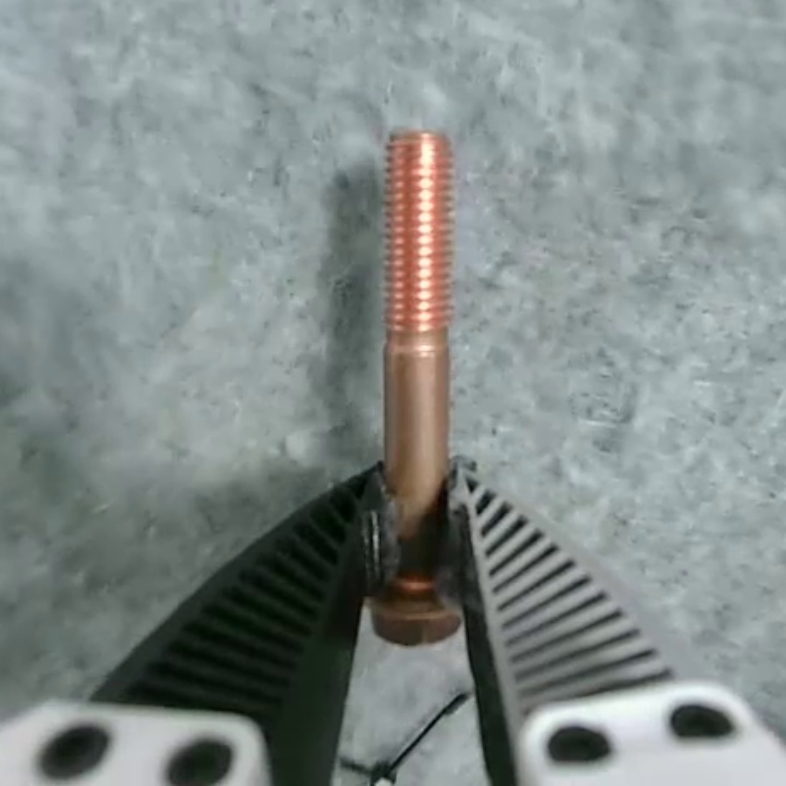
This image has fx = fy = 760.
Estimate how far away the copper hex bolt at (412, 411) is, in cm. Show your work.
Physical span ≈ 7.8 cm
Endpoints: (408, 131), (416, 644)
Span in the image = sqrt((416 - 408)^2 + (644 - 131)^2) = 513 px
Distance = focal length * physical span / span in the image = 760 * 7.8 / 513 = 11.6 cm
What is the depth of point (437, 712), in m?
0.167
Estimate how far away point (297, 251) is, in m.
0.130
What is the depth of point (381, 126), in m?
0.122
